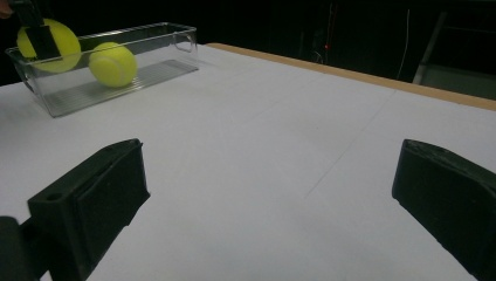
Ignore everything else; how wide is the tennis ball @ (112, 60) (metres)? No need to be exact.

0.06

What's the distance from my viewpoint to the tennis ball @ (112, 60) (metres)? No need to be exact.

0.35

